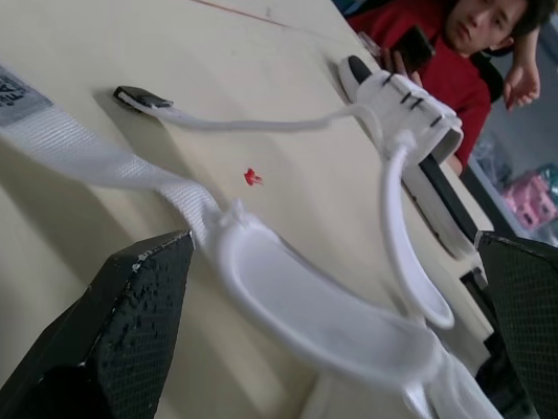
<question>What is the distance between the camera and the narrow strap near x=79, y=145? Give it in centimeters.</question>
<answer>~13.5 centimeters</answer>
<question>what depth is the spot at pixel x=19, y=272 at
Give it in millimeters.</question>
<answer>~107 millimeters</answer>
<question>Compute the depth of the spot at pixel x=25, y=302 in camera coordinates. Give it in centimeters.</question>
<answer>~10.5 centimeters</answer>
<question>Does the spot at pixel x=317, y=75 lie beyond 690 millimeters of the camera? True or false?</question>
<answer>false</answer>
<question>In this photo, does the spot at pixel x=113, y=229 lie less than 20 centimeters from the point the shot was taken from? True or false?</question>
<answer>true</answer>
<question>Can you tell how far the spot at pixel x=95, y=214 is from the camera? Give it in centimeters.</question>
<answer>~13.2 centimeters</answer>
